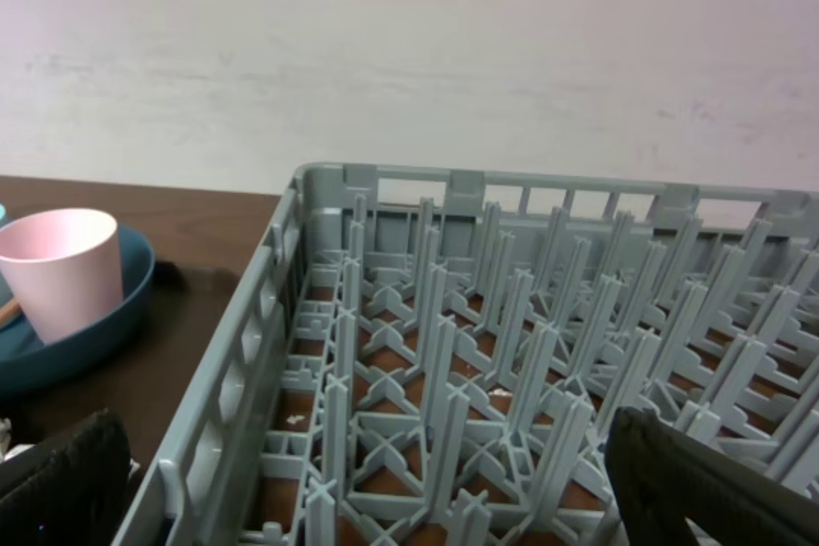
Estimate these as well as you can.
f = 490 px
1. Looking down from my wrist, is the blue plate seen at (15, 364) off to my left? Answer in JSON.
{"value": true}
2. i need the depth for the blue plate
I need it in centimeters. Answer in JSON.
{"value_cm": 28.3}
